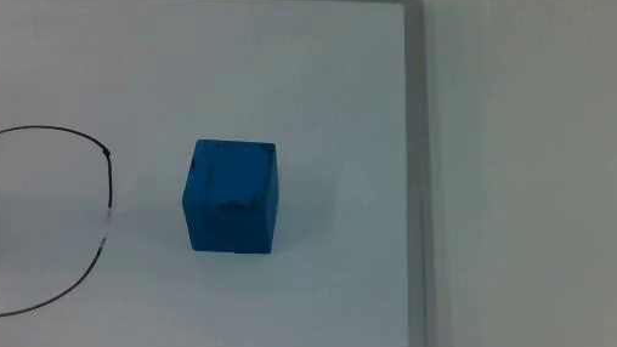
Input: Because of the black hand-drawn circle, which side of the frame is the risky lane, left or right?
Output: Left
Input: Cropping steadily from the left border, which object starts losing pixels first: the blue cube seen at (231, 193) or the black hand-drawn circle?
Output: The black hand-drawn circle
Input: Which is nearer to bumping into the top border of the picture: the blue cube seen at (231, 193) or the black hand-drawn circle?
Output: The black hand-drawn circle
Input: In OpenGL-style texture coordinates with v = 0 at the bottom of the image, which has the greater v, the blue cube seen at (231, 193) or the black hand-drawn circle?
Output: The black hand-drawn circle
